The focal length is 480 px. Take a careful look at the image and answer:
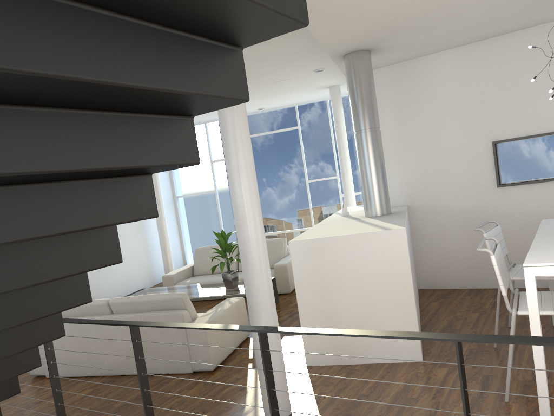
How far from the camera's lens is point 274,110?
7.61 meters

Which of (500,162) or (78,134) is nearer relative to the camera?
(78,134)

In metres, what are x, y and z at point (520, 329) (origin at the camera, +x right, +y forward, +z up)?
(1.67, 3.29, -0.75)

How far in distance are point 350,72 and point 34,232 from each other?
3105mm

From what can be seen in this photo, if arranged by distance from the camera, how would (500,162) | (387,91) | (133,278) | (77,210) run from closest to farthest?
(77,210) < (500,162) < (387,91) < (133,278)

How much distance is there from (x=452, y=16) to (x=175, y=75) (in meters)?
2.76

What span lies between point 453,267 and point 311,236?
198cm

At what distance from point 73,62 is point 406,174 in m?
4.04

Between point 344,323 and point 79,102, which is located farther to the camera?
point 344,323

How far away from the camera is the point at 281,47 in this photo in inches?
166

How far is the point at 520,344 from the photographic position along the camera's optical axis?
1275mm

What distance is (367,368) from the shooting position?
301 cm

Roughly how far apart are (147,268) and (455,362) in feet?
17.1

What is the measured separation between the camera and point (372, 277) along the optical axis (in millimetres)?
3020

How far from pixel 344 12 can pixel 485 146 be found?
6.74 feet

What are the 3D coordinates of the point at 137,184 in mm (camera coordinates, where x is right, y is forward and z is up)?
(-511, 1751, 130)

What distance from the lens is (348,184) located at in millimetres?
6365

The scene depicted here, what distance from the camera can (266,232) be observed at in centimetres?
786

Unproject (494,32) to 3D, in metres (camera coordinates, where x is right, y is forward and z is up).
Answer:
(1.78, 3.94, 1.55)

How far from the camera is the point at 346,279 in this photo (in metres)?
3.06

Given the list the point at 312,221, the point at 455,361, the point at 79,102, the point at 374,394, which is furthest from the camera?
the point at 312,221

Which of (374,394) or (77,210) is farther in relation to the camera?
(374,394)

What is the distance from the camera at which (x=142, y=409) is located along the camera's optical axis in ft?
9.51
